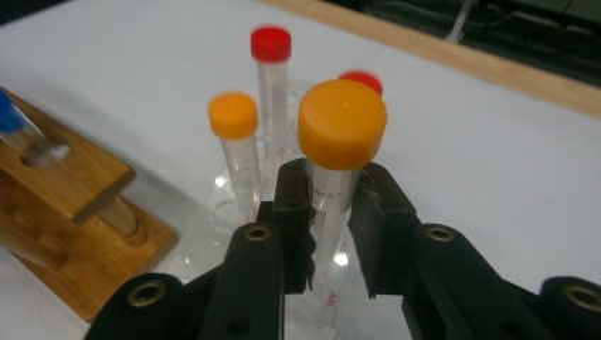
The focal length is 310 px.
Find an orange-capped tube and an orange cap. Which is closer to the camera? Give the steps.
Orange-capped tube: pixel (233, 106), depth: about 12.9 cm
Orange cap: pixel (343, 109), depth: about 5.7 cm
Depths: 5.7 < 12.9
Answer: orange cap
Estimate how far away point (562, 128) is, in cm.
30.4
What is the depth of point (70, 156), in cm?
15.7
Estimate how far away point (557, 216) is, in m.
0.240
